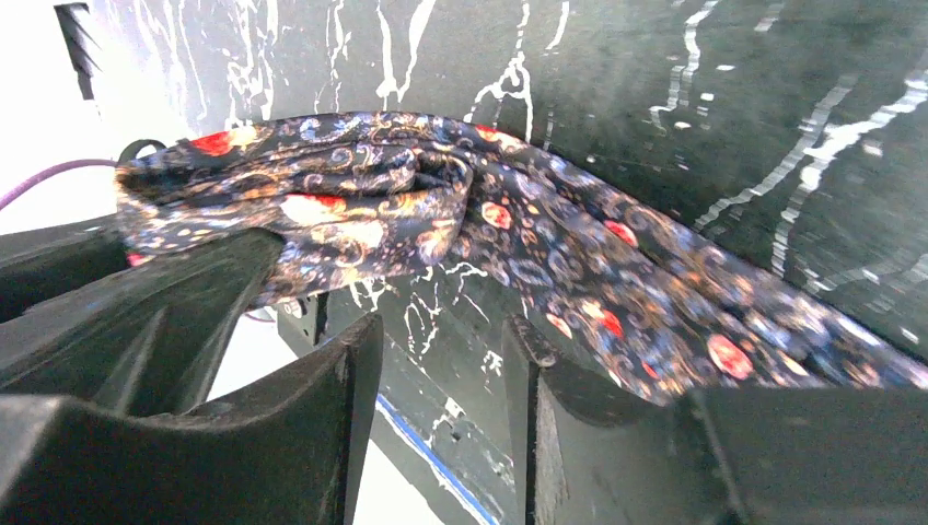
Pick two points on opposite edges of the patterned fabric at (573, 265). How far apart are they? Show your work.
Real size ≈ 19.3 cm
Edge pixels: (135, 160), (880, 339)
Apparent size = √((880 − 135)² + (339 − 160)²) = 766 px
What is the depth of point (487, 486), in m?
0.278
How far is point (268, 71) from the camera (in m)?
0.254
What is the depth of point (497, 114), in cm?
16.7
